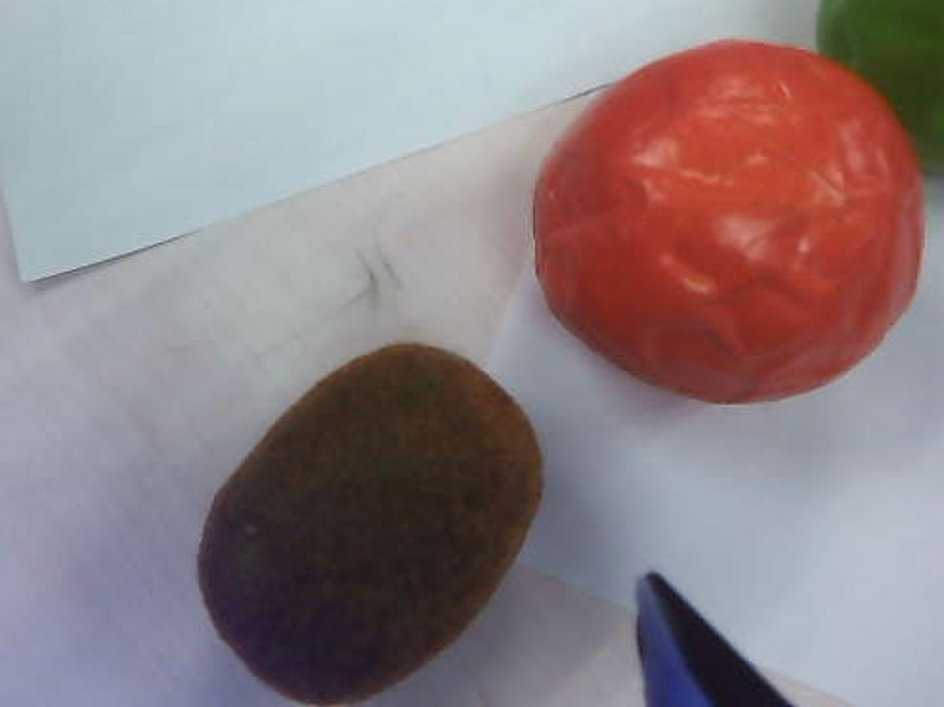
**Is the kiwi at x=369, y=526 less than 8 centimetres away from the gripper tips or not? Format: JSON**
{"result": true}

